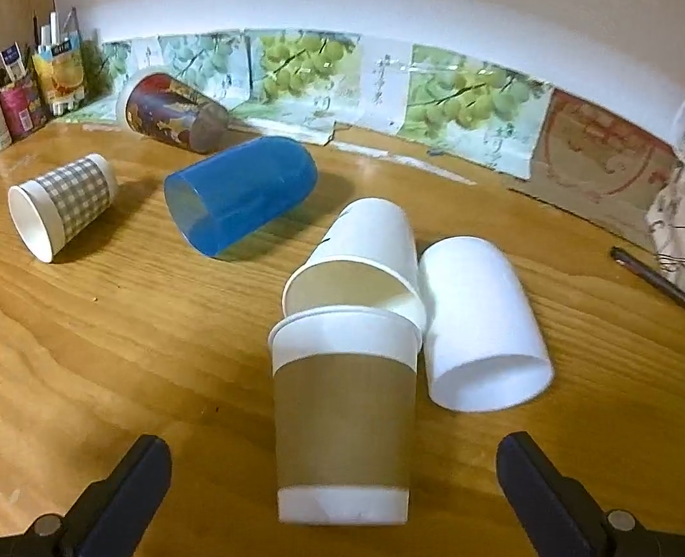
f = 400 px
What's the depth of the dark red printed cup located at (171,121) in this frame? No need to be exact. Write numbers in words. three hundred fifty-five millimetres
Calculate the distance from pixel (314,129) to pixel (259,361). No need to be exact. Write numbers in words. two hundred ninety-eight millimetres
Find the glossy blue plastic tumbler and give the pixel. (239,202)
Tell me the distance from the camera to the grey-checked paper cup located at (64,208). No need to be exact. Write numbers in words. two hundred fifty-three millimetres
